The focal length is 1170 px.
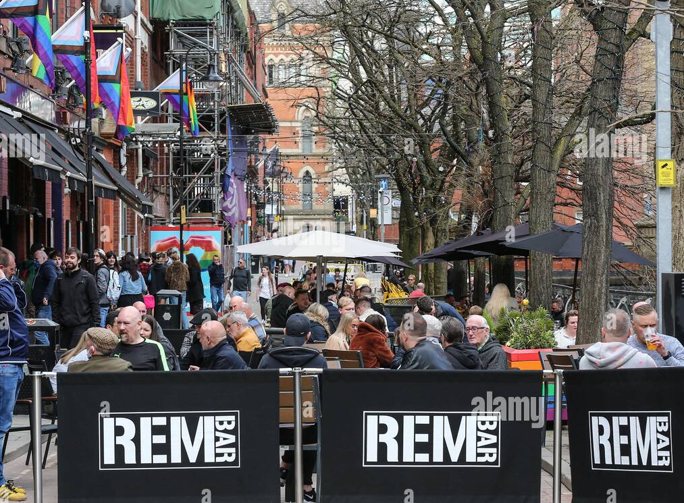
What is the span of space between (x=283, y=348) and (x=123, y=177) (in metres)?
23.1

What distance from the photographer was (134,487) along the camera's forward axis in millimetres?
7916

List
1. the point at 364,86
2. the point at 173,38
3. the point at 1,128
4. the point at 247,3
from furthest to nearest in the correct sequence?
1. the point at 247,3
2. the point at 173,38
3. the point at 364,86
4. the point at 1,128

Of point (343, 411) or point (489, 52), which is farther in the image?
point (489, 52)

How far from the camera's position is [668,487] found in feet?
25.2

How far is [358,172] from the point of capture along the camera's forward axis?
2490 inches

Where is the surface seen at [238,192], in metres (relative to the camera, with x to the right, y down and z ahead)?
(-5.37, -3.09, 60.91)

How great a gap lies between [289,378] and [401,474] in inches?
41.5

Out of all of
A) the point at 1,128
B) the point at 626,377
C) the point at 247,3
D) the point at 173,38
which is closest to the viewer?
the point at 626,377

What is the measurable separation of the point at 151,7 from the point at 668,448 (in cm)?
4290

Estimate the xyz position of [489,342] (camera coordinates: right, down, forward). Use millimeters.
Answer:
(1398, 866, 11175)

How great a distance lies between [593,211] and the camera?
1398 centimetres

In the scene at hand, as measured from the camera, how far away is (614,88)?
13.9 m

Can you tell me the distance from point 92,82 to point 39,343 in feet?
25.3

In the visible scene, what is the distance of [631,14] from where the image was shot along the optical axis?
2915cm

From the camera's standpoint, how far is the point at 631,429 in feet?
25.5

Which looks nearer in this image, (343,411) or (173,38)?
(343,411)

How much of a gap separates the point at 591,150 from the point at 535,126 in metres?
5.54

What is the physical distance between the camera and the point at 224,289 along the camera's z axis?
132 ft

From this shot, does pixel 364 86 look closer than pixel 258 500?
No

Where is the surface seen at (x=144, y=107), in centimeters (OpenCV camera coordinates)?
(-604, -441, 3571)

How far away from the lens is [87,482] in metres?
7.91

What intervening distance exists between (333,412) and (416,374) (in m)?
0.64
